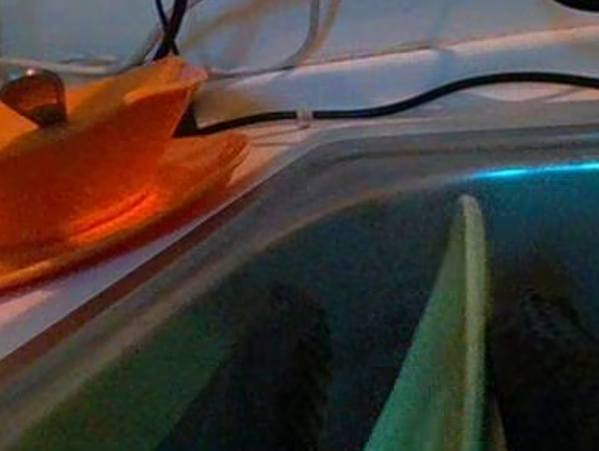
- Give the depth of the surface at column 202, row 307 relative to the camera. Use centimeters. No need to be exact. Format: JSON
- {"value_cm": 24}
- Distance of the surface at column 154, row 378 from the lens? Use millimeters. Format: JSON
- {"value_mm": 224}
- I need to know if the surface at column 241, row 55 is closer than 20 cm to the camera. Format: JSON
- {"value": false}
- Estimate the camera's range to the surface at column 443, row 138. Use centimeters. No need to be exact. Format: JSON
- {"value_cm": 32}
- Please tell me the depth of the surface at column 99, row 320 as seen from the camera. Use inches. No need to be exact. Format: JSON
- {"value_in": 9}
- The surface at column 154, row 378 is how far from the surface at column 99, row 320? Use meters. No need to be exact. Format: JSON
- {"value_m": 0.03}
